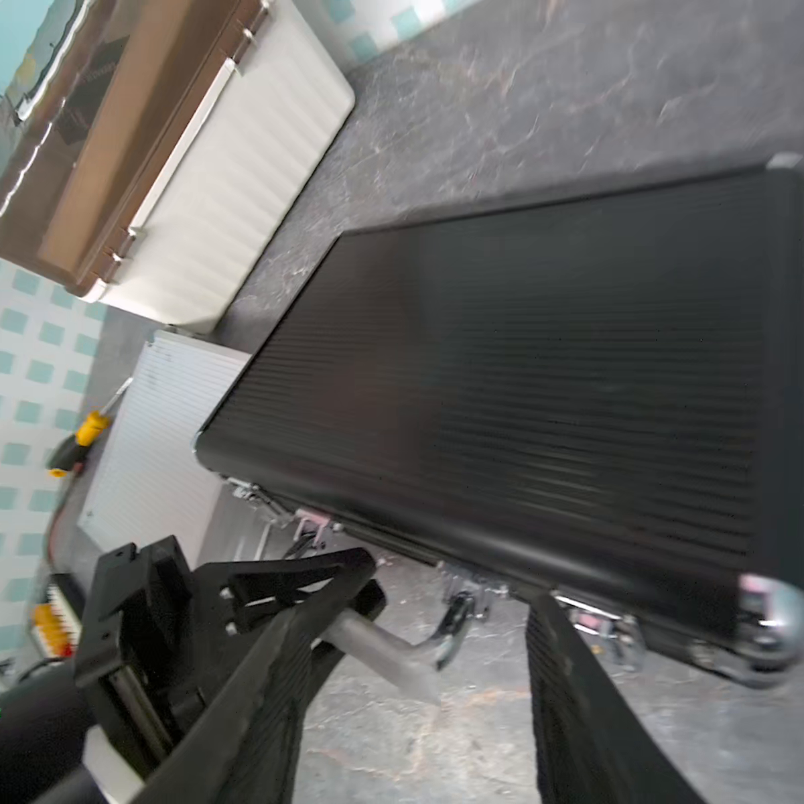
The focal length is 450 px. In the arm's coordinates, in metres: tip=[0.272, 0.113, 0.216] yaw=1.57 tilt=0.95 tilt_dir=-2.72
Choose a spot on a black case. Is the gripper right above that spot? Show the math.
Black case: at (526, 391)
Going straight down, the gripper lands at: (588, 604)
Gap right in the image: about 0.005 m (as if seen from straight overhead; perspective puts the point's pixel left of the landing spot)
Gap up in the image: about 0.084 m
Image right, in the arm's axes = (cos(yaw), sin(yaw)) = (cos(1.57), sin(1.57)) = (0.001, 1.000)
Image up, in the arm's axes = (-sin(yaw), cos(yaw)) = (-1.000, 0.001)
Move = gap right * image right + gap up * image up = 0.005 * (0.001, 1.000) + 0.084 * (-1.000, 0.001) = (-0.084, 0.005) m
Goal = tip + move = (0.272, 0.113) + (-0.084, 0.005) = (0.188, 0.118) m
Distance to move = sqrt((-0.084)^2 + 0.005^2) = 0.084 m
Lined up (within 0.02 m)? 0.084 >= 0.02, so no
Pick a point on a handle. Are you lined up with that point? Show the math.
Handle: at (455, 620)
Going straight down, the gripper lands at: (588, 604)
Gap right in the image: about -0.028 m
Gap up in the image: about -0.002 m
Image right, in the arm's axes = (cos(yaw), sin(yaw)) = (cos(1.57), sin(1.57)) = (0.001, 1.000)
Image up, in the arm's axes = (-sin(yaw), cos(yaw)) = (-1.000, 0.001)
Move = gap right * image right + gap up * image up = -0.028 * (0.001, 1.000) + (-0.002) * (-1.000, 0.001) = (0.002, -0.028) m
Goal = tip + move = (0.272, 0.113) + (0.002, -0.028) = (0.274, 0.085) m
Distance to move = sqrt(0.002^2 + (-0.028)^2) = 0.028 m
Lined up (within 0.02 m)? 0.028 >= 0.02, so no
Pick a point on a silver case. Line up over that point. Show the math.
Silver case: at (151, 453)
Going straight down, the gripper lands at: (588, 604)
Gap right in the image: about -0.368 m
Gap up in the image: about 0.114 m
Image right, in the arm's axes = (cos(yaw), sin(yaw)) = (cos(1.57), sin(1.57)) = (0.001, 1.000)
Image up, in the arm's axes = (-sin(yaw), cos(yaw)) = (-1.000, 0.001)
Move = gap right * image right + gap up * image up = -0.368 * (0.001, 1.000) + 0.114 * (-1.000, 0.001) = (-0.114, -0.368) m
Goal = tip + move = (0.272, 0.113) + (-0.114, -0.368) = (0.158, -0.255) m
Distance to move = sqrt((-0.114)^2 + (-0.368)^2) = 0.385 m
Lined up before moving (within 0.02 m)? 0.385 >= 0.02, so no
